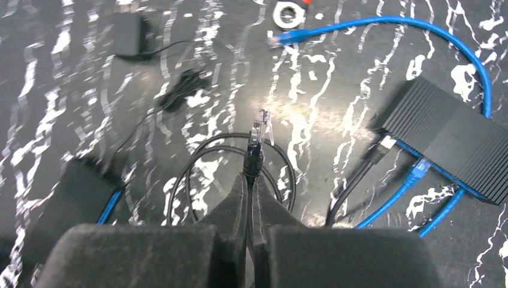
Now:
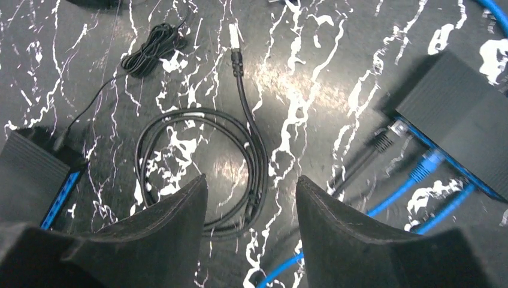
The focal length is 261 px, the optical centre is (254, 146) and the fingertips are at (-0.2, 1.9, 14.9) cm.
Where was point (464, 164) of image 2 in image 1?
[448, 170]
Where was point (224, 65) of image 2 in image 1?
[238, 98]
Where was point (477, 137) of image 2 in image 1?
[455, 145]
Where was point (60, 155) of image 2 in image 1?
[105, 179]
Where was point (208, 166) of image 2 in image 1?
[228, 183]
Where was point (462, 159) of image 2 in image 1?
[445, 165]
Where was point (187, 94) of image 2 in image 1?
[207, 124]
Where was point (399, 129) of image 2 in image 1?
[388, 143]
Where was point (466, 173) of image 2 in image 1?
[453, 178]
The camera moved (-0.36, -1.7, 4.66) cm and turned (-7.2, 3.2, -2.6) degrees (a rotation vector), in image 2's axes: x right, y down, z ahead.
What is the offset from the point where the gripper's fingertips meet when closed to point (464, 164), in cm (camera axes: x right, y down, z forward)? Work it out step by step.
Match in image 1: (448, 170)
Lens distortion: small
With the camera's turn undone = (448, 170) rotated by (7.2, -3.2, 2.6) degrees = (425, 145)
Parallax in x = 425 - 464 = -39 px
Pixels from centre = 425 - 254 = 171 px
Depth = (focal length * move right - pixels from centre * move ahead) / parallax = (261 * (-0.36) - 171 * 4.66) / (-39) = (-93.96 - 796.86) / (-39) = -890.82 / (-39) = 22.8 cm
Right of the camera ≈ 18.7 cm
Down from the camera ≈ 1.6 cm
Offset = (right, down, depth) - fingertips = (18.7, 1.6, 22.8) - (-0.2, 1.9, 14.9) = (18.9, -0.3, 7.9) cm
Between the fingers? no
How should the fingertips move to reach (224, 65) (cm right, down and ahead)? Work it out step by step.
Match in image 1: (238, 98)
Lens distortion: small
With the camera's turn undone = (238, 98) rotated by (7.2, -3.2, 2.6) degrees = (226, 62)
Parallax in y = 62 - 65 = -3 px, too small to triangulate
Depth by eye ≈ 25.2 cm
Right of the camera = (x - centre x) * depth / focal length = (224 - 254) * 25.2 / 261 = -2.9 cm
Down from the camera = (y - centre y) * depth / focal length = (65 - 146) * 25.2 / 261 = -7.8 cm
Offset = (right, down, depth) - fingertips = (-2.9, -7.8, 25.2) - (-0.2, 1.9, 14.9) = (-2.7, -9.7, 10.3) cm
Between the fingers? no
